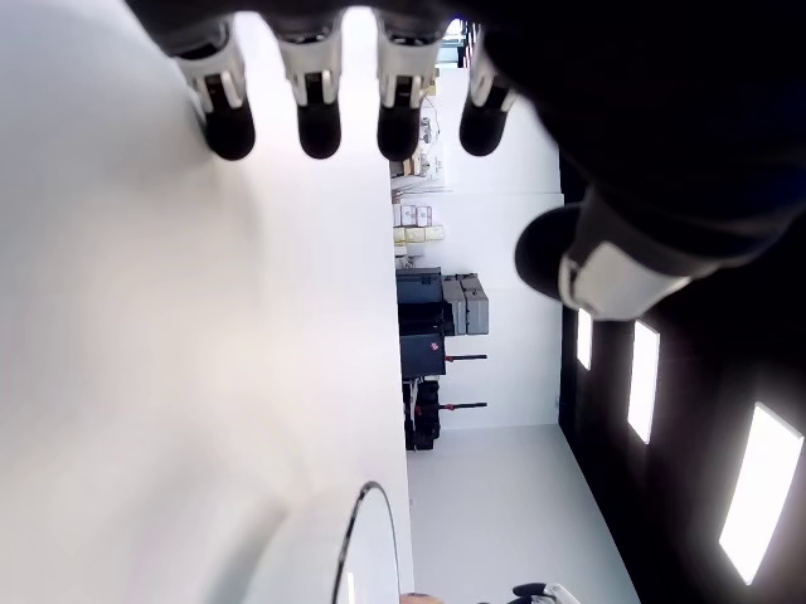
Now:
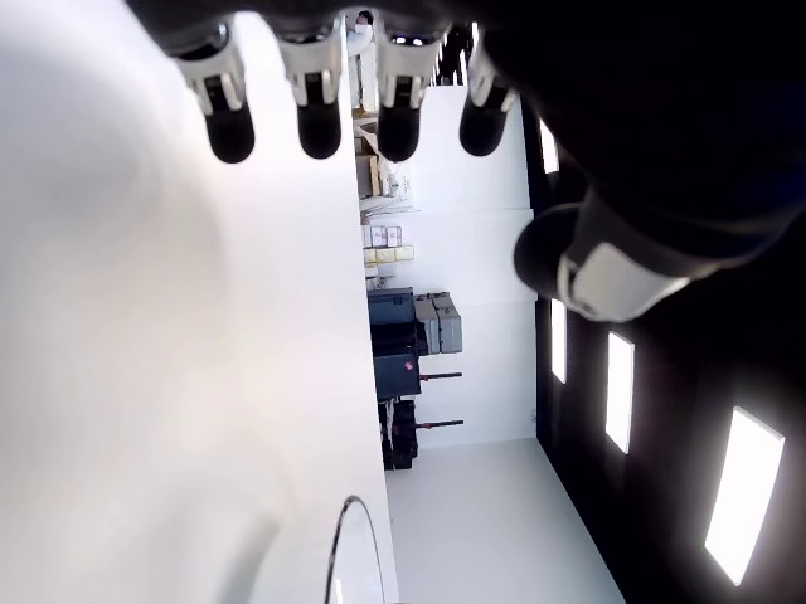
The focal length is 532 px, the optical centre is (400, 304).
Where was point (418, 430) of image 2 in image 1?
[441, 412]
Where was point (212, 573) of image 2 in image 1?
[208, 561]
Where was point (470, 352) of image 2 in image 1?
[496, 335]
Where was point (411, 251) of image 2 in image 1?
[440, 231]
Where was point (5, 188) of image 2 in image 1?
out of view
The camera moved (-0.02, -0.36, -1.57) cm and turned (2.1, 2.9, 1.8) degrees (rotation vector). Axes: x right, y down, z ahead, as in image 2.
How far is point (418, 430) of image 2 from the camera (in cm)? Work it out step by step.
Match in image 1: (441, 412)
Lens distortion: small
Without the rotation = (441, 412) rotated by (-2.1, -2.9, -1.8) degrees = (418, 431)
Parallax in y = 431 - 430 = 1 px, too small to triangulate
Depth: about 453.7 cm
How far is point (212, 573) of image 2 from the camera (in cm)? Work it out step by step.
Match in image 1: (208, 561)
Lens distortion: too large to triangulate
Depth: about 13.9 cm
